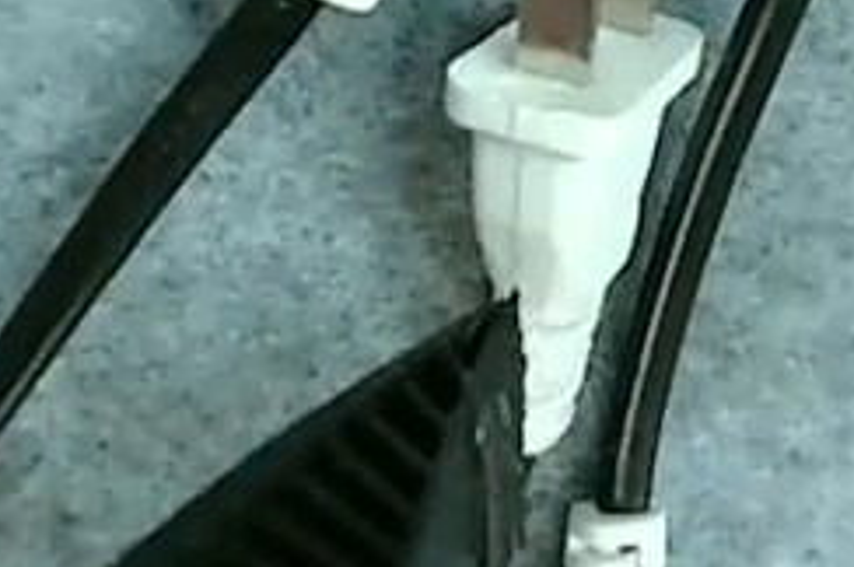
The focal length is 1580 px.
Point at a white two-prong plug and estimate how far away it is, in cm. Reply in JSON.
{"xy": [565, 92], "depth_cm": 11.7}
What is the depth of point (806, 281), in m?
0.146
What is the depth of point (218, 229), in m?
0.137
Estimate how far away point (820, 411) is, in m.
0.150
